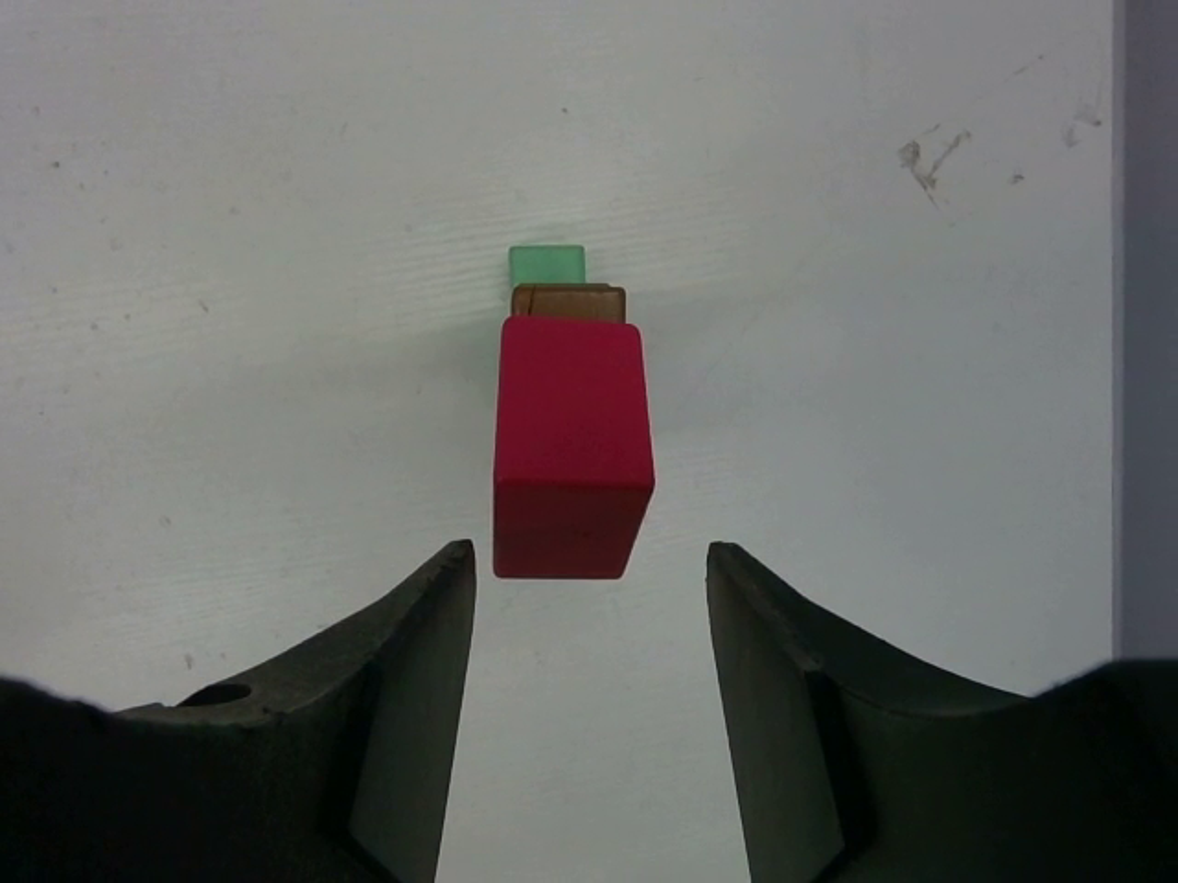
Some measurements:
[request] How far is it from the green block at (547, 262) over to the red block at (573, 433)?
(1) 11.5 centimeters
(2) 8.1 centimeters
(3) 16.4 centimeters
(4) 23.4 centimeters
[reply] 3
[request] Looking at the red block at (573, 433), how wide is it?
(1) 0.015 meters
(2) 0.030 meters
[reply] 2
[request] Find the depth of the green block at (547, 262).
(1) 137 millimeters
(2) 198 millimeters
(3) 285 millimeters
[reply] 3
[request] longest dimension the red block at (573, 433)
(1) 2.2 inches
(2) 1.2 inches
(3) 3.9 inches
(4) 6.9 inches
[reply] 1
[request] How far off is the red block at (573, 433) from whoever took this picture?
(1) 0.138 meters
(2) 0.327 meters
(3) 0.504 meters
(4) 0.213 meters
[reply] 1
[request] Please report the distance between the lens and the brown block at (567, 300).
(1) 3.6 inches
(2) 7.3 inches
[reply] 2
